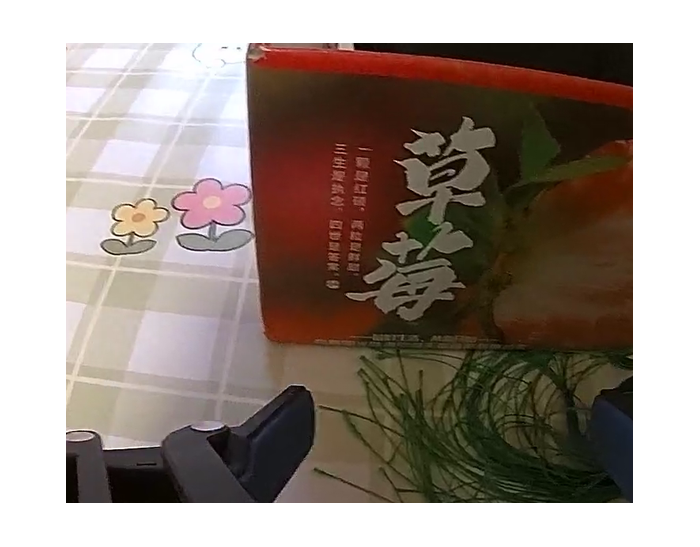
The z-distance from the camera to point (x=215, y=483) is 83mm.
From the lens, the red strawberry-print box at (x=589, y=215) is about 186mm away.
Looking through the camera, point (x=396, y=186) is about 181mm away.
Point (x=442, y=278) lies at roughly 210mm from the camera.
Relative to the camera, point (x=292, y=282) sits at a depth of 215mm.
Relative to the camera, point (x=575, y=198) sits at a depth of 181mm.
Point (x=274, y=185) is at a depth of 183mm.
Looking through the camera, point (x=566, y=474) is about 207mm away.
